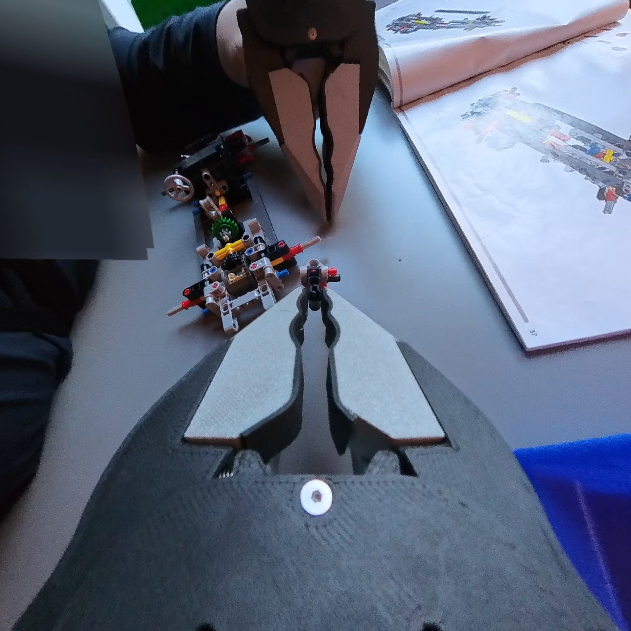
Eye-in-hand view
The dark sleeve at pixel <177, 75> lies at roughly 27.6 cm from the camera.
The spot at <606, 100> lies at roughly 19.4 cm from the camera.
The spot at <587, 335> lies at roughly 13.4 cm from the camera.
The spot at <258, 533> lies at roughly 4.5 cm from the camera.
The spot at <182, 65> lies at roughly 26.8 cm from the camera.
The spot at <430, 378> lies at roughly 8.1 cm from the camera.
